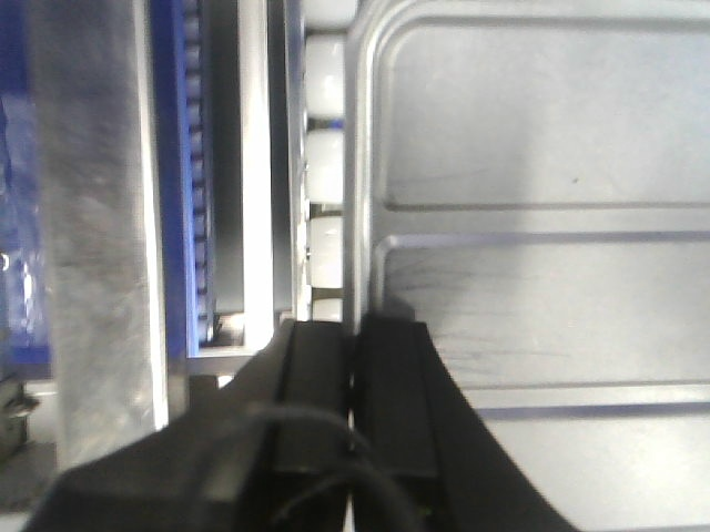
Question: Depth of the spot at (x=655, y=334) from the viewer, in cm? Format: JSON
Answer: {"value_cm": 12.5}

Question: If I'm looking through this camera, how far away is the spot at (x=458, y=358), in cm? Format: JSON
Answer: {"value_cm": 12.5}

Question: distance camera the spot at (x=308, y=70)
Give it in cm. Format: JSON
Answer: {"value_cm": 26.5}

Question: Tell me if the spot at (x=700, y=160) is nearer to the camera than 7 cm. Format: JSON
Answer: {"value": false}

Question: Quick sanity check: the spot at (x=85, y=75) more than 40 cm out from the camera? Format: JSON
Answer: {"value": false}

